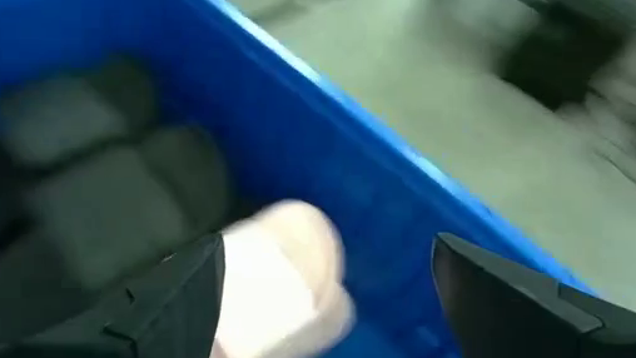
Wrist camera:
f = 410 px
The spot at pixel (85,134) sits 12 in from the camera.
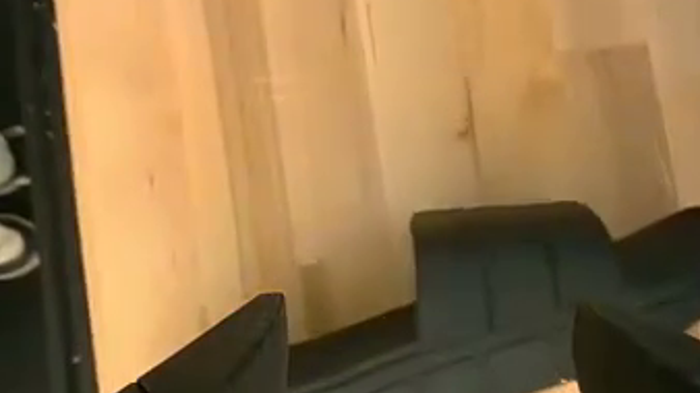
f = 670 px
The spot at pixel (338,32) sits 12 in from the camera.
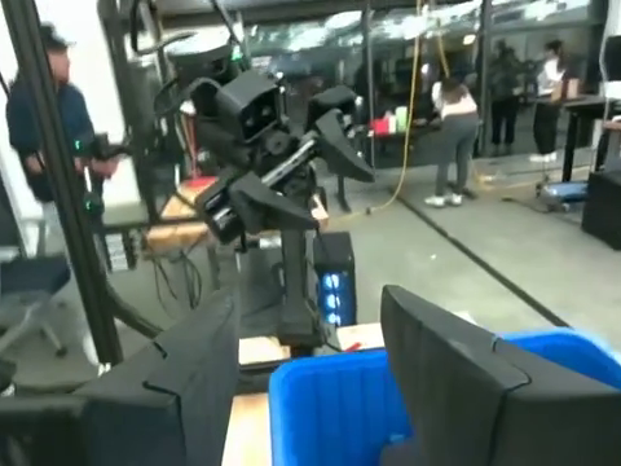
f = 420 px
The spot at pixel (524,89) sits 184 in from the camera.
